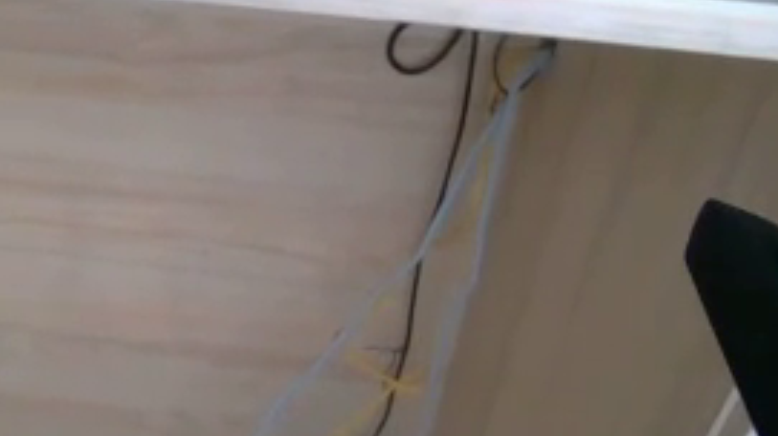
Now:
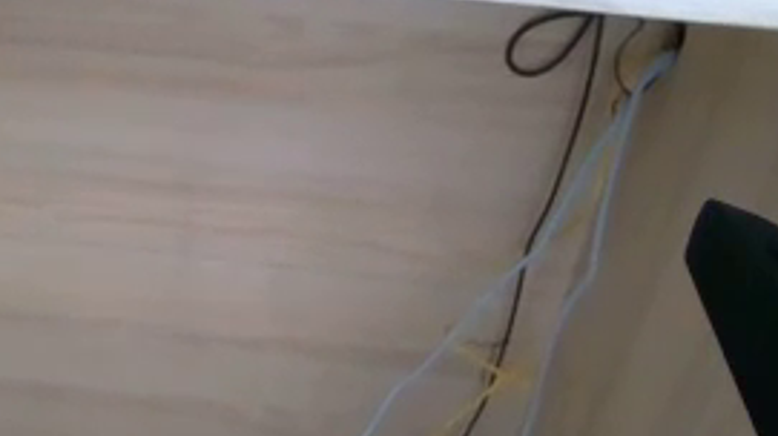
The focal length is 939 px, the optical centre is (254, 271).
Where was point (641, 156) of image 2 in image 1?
[520, 157]
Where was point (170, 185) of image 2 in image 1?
[52, 184]
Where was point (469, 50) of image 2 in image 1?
[348, 47]
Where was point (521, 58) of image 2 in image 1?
[402, 56]
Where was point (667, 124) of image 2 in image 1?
[539, 125]
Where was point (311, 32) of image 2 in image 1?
[182, 28]
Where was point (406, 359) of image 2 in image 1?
[306, 364]
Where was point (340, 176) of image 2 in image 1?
[223, 176]
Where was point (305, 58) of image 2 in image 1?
[178, 55]
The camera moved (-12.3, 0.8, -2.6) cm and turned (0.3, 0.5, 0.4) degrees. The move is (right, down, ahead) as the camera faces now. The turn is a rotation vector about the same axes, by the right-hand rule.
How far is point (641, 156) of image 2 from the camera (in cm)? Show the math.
Same point in image 1: (520, 157)
Lens distortion: small
Without the rotation = (520, 157) rotated by (-0.3, -0.5, -0.4) degrees = (510, 160)
Shift in x = 510 - 641 = -131 px
Pixels from centre = 510 - 254 = 256 px
Depth = (focal length * move right - pixels from centre * move ahead) / shift = (939 * (-12.3) - 256 * (-2.6)) / (-131) = (-11549.7 - (-665.6)) / (-131) = -10884.1 / (-131) = 83.1 cm
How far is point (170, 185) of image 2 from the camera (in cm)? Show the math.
Same point in image 1: (52, 184)
Lens distortion: small
Without the rotation = (52, 184) rotated by (-0.3, -0.5, -0.4) degrees = (43, 190)
Shift in x = 43 - 170 = -127 px
Pixels from centre = 43 - 254 = -211 px
Depth = (focal length * move right - pixels from centre * move ahead) / shift = (939 * (-12.3) - (-211) * (-2.6)) / (-127) = (-11549.7 - 548.6) / (-127) = -12098.3 / (-127) = 95.3 cm
